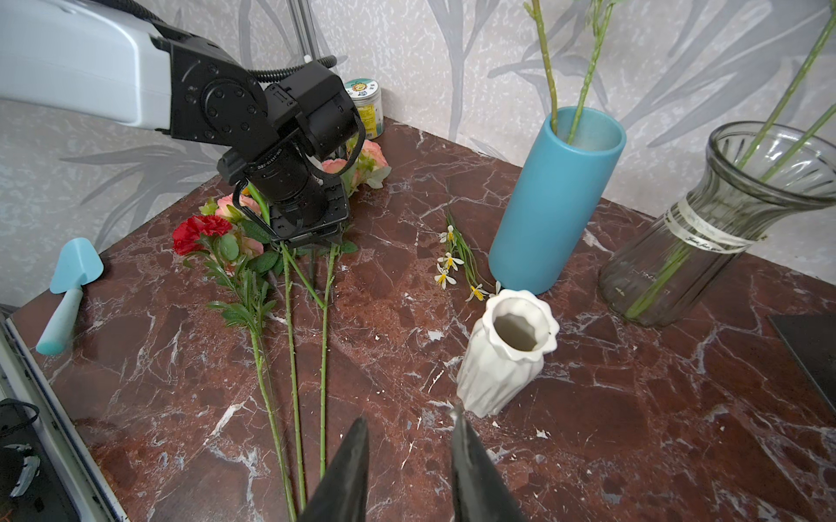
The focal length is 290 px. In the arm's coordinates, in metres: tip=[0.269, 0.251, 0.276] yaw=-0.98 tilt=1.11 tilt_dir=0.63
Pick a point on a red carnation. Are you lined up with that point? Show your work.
Red carnation: at (200, 228)
Going straight down, the gripper lands at: (426, 480)
Error right in the picture: about -0.295 m
Error up in the picture: about 0.255 m
Picture right, in the arm's axes = (cos(yaw), sin(yaw)) = (cos(-0.98), sin(-0.98)) = (0.557, -0.830)
Picture up, in the arm's axes = (-sin(yaw), cos(yaw)) = (0.830, 0.557)
Move = error right * picture right + error up * picture up = -0.295 * (0.557, -0.830) + 0.255 * (0.830, 0.557) = (0.047, 0.387) m
Target = tip + move = (0.269, 0.251) + (0.047, 0.387) = (0.316, 0.638) m
Distance to move = sqrt(0.047^2 + 0.387^2) = 0.390 m
Lined up (within 0.02 m)? 0.390 >= 0.02, so no
